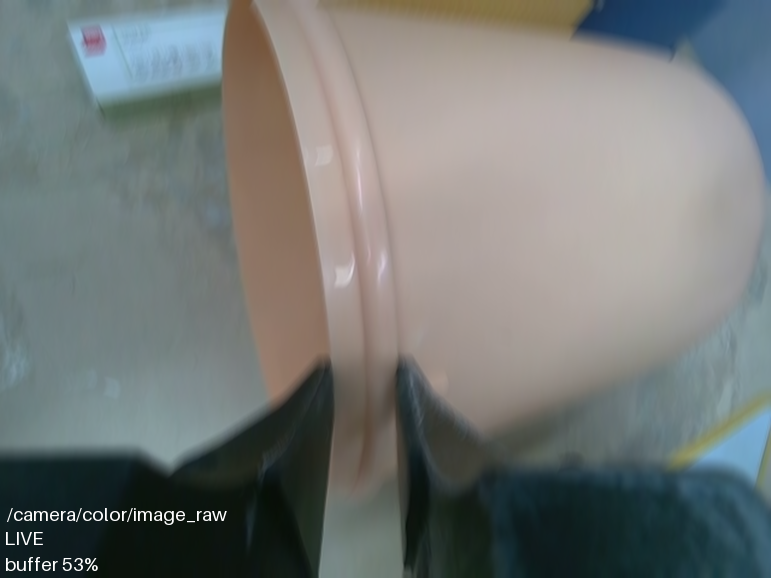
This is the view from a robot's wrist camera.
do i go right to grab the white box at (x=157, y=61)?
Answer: no
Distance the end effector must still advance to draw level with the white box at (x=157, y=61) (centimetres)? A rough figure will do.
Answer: Approx. 26 cm.
